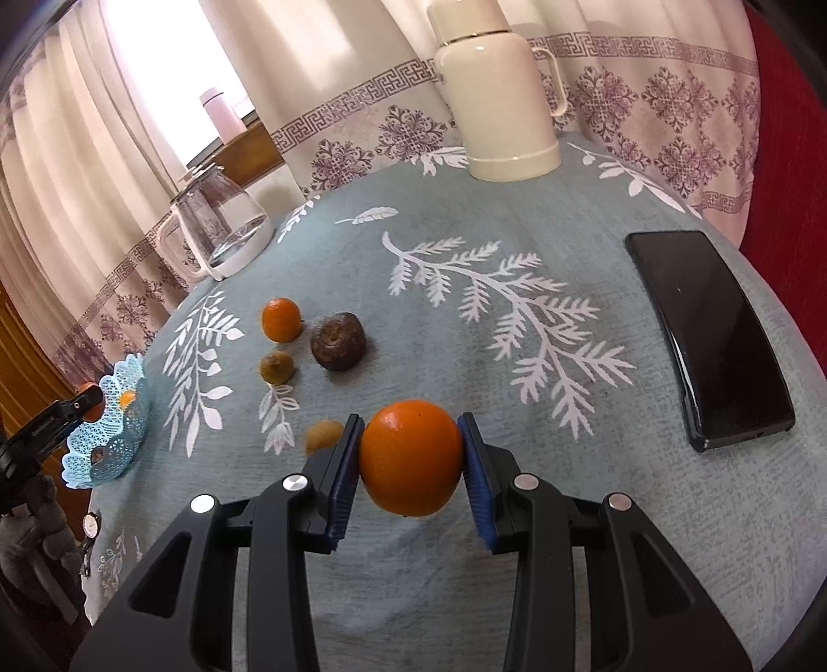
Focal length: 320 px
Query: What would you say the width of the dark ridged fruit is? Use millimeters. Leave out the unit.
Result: 39
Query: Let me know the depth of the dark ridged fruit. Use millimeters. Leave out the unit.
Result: 209
